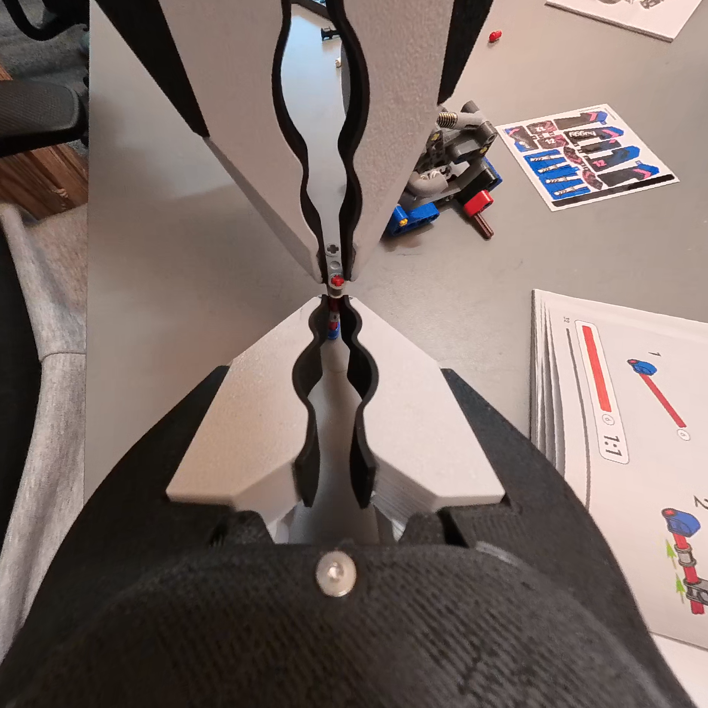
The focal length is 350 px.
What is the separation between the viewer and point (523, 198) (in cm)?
21.1

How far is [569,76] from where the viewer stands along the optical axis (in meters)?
0.255

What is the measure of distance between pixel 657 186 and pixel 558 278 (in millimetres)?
100

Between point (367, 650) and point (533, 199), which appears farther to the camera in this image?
point (533, 199)

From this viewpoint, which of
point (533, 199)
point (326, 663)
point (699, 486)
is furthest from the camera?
point (533, 199)

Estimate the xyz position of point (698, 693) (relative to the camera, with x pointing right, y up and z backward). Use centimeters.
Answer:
(10.9, -10.7, -12.4)

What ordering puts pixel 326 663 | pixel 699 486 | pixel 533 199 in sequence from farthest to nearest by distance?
pixel 533 199, pixel 699 486, pixel 326 663

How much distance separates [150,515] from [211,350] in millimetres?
121

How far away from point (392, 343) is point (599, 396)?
0.341ft

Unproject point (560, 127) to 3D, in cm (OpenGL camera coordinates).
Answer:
(14.1, 15.6, -23.5)

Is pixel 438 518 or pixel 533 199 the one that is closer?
pixel 438 518

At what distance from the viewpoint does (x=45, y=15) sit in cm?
110.9

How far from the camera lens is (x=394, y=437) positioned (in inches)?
3.01

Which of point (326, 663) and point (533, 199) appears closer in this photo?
point (326, 663)

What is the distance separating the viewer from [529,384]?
0.170 m

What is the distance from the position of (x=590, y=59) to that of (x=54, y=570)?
40.6cm

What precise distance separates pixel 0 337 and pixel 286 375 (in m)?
0.224

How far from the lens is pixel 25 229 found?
26.3cm

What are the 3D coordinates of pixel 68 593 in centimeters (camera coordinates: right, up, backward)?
(-4.2, -3.5, -5.1)

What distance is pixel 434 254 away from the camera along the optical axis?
0.642ft

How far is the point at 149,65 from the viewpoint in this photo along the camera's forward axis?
0.232 ft

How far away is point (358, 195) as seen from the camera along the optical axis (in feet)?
0.337

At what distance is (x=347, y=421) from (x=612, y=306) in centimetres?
15.0
